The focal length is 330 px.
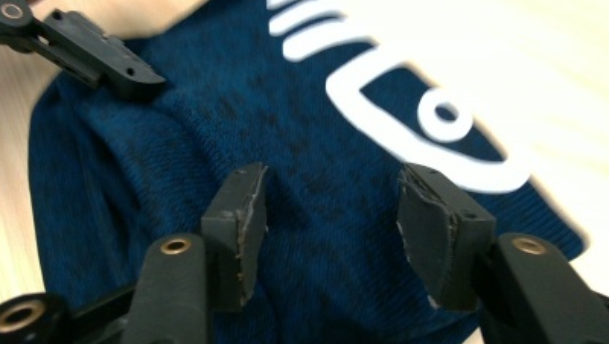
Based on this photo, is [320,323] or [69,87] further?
[69,87]

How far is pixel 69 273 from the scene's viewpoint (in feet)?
0.38

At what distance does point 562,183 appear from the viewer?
15.0cm

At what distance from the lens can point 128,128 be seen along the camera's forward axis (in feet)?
0.47

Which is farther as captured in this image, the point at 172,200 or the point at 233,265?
the point at 172,200

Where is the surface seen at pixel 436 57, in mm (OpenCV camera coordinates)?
(77, -67, 191)

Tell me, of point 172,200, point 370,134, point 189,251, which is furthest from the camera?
point 370,134

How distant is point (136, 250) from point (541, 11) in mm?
255

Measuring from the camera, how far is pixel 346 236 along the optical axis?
0.373ft

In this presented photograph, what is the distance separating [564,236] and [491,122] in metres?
0.07

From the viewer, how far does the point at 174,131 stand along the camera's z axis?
5.69 inches

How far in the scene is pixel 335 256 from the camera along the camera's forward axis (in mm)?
107

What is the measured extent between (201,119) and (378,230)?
0.297ft

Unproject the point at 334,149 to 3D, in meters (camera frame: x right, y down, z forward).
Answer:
(0.013, -0.010, 0.148)

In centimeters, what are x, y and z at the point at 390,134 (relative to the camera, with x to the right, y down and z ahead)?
(4.0, -1.7, 15.3)

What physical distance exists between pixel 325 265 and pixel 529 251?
0.190ft

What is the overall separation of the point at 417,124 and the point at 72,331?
14.9 centimetres

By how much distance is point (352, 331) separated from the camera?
0.320ft

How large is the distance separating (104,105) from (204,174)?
7.1cm

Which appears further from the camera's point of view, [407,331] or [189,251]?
[407,331]

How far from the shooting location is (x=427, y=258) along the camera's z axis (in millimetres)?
82

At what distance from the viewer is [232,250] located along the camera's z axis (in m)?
0.07

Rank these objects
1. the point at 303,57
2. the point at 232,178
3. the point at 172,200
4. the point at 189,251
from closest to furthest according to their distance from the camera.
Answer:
the point at 189,251 < the point at 232,178 < the point at 172,200 < the point at 303,57
